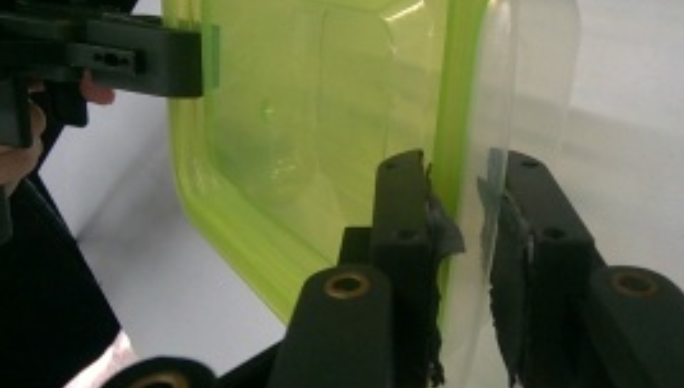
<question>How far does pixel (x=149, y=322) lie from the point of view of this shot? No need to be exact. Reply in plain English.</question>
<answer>In camera coordinates, pixel (x=149, y=322) has a depth of 30 cm.</answer>
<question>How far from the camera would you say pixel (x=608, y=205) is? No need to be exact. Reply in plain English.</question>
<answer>Looking through the camera, pixel (x=608, y=205) is about 15 cm away.</answer>
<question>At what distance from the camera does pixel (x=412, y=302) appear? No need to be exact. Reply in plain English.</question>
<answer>The distance from the camera to pixel (x=412, y=302) is 8 cm.</answer>
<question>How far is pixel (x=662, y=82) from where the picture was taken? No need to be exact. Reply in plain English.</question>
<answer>Pixel (x=662, y=82) is at a depth of 15 cm.</answer>
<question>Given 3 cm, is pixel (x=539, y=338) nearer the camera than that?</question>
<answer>nope</answer>
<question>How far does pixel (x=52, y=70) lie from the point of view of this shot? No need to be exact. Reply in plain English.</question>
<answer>The scene depth at pixel (x=52, y=70) is 21 cm.</answer>
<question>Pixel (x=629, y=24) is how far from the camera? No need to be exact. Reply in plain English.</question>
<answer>In this image, the depth of pixel (x=629, y=24) is roughly 16 cm.</answer>
